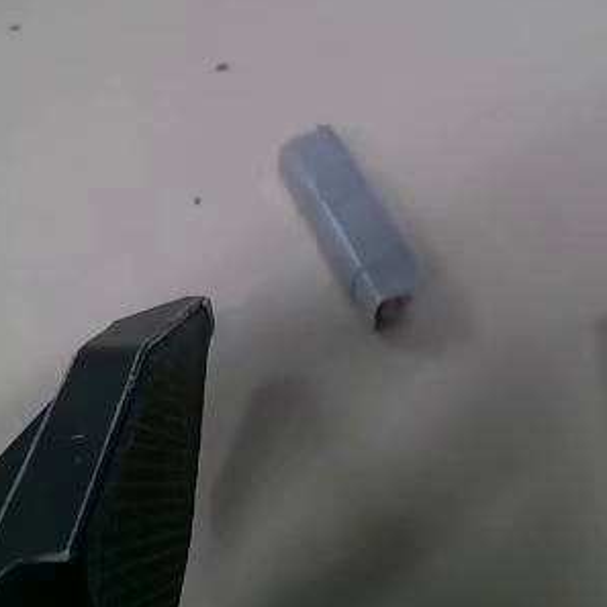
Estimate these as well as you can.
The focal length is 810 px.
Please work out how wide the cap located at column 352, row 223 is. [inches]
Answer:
Approximately 0.5 inches.
